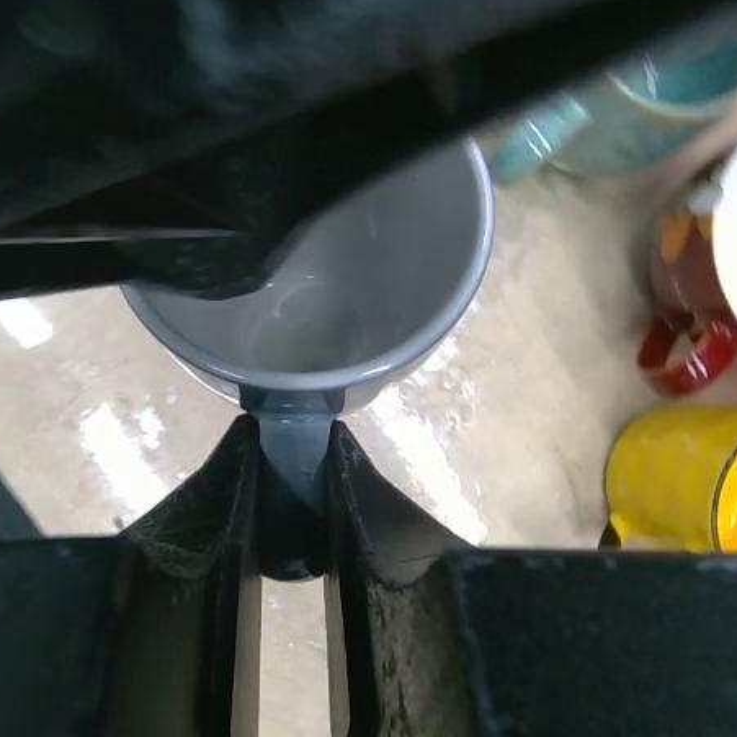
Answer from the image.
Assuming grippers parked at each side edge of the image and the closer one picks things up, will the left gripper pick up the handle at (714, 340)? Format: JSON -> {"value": "no"}
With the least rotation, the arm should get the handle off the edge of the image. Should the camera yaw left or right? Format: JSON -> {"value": "left"}
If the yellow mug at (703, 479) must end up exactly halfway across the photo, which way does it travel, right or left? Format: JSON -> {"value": "left"}
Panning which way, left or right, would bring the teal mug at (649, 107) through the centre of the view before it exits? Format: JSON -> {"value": "right"}
